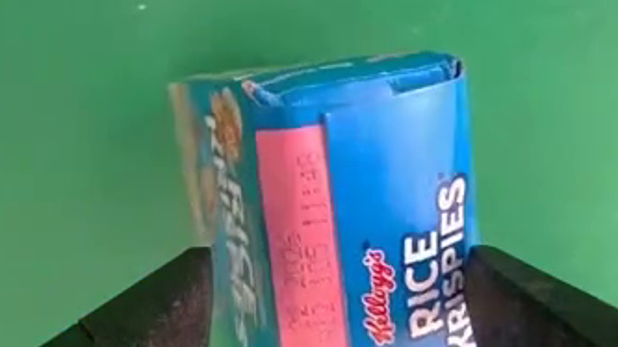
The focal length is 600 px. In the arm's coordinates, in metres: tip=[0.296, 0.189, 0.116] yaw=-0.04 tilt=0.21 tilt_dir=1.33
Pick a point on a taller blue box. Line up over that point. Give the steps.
Taller blue box: at (327, 143)
Going straight down, the gripper lands at: (354, 277)
Gap right in the picture ≈ -0.007 m
Gap up in the picture ≈ 0.026 m
Picture right, in the arm's axes = (cos(yaw), sin(yaw)) = (cos(-0.04), sin(-0.04)) = (0.999, -0.040)
Picture up, in the arm's axes = (-sin(yaw), cos(yaw)) = (0.040, 0.999)
Move = gap right * picture right + gap up * picture up = -0.007 * (0.999, -0.040) + 0.026 * (0.040, 0.999) = (-0.006, 0.026) m
New position = tip + move = (0.296, 0.189) + (-0.006, 0.026) = (0.290, 0.215) m
Length of the move = sqrt((-0.006)^2 + 0.026^2) = 0.027 m
Already lined up (within 0.02 m)? 0.027 >= 0.02, so no
